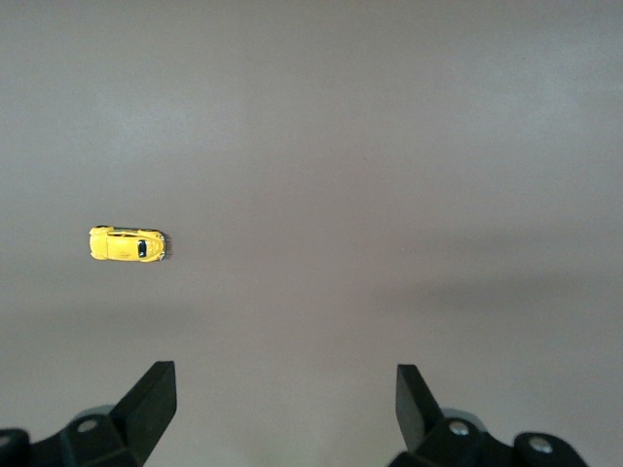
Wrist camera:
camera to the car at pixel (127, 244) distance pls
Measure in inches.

20.6 in.

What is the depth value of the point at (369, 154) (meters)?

0.521 m.

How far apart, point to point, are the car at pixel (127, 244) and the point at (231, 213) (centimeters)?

15.0 cm.

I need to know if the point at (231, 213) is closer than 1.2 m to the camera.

Yes.

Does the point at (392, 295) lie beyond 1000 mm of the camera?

No.

